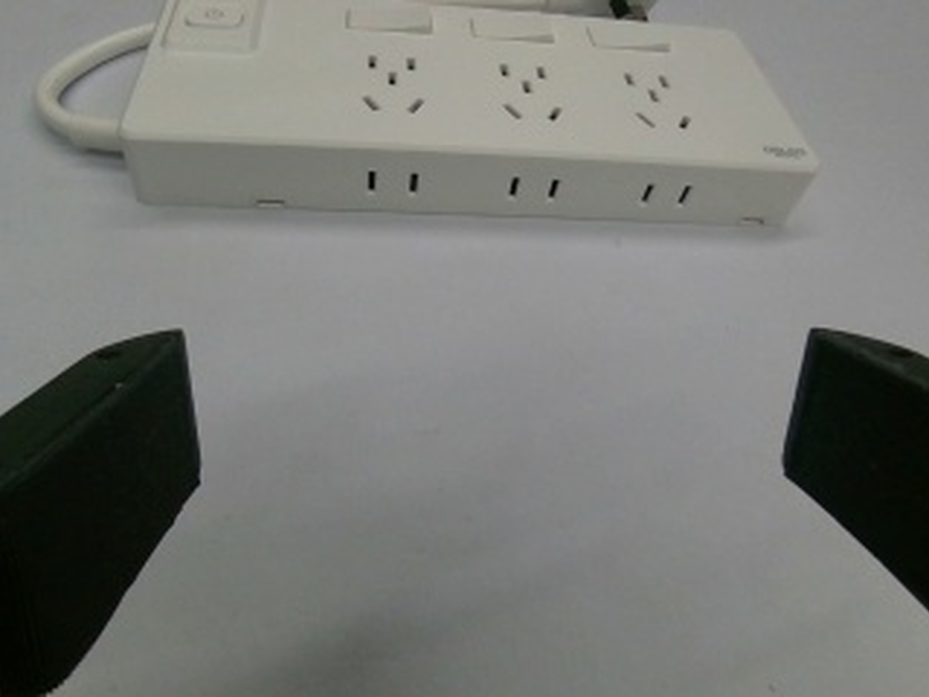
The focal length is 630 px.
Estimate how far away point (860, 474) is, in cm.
8.0
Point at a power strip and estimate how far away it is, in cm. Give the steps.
Position in the image: (341, 106)
Edge pixels: (133, 96), (791, 120)
Apparent span = √((791 − 133)² + (120 − 96)²) = 658 px
True span ≈ 21.4 cm
Distance = focal length × true span / apparent span = 630 × 21.4 / 658 = 20.5 cm
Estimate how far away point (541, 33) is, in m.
0.229
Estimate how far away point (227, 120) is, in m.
0.182
